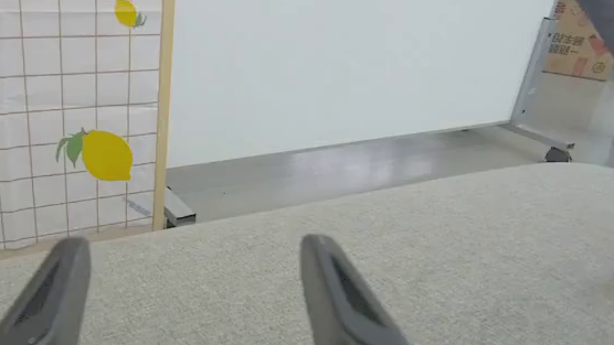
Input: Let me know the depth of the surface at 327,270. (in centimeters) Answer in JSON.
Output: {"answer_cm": 9.8}
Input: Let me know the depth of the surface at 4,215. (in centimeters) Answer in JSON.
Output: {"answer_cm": 70.9}
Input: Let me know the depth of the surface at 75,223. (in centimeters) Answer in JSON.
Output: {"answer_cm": 78.3}
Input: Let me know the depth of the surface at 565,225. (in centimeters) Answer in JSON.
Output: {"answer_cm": 42.4}
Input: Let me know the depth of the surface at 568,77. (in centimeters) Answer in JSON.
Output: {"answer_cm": 256.8}
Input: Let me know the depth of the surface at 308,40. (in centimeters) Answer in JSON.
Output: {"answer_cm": 113.9}
